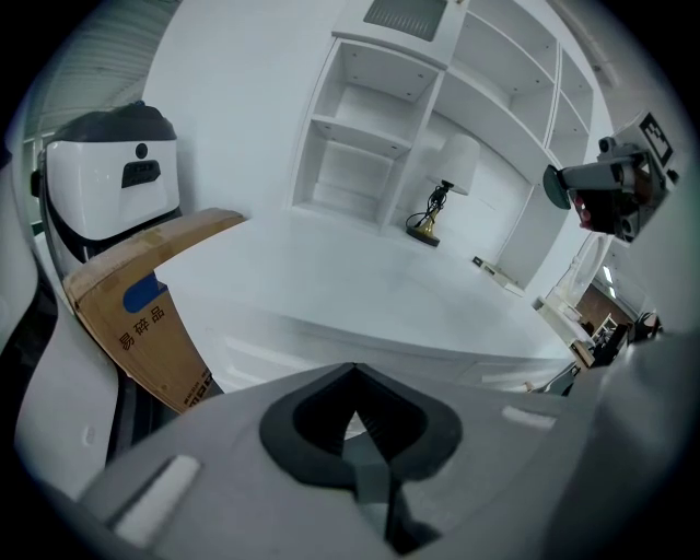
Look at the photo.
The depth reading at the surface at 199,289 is 0.123 meters.
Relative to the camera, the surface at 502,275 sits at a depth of 0.564 meters.
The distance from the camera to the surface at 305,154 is 0.361 meters.
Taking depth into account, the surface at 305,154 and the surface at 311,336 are 0.449 meters apart.
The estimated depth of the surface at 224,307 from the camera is 0.131 meters.
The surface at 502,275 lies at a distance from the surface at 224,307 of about 0.886 meters.
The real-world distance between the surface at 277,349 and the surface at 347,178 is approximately 0.631 meters.
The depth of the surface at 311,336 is 0.144 meters.
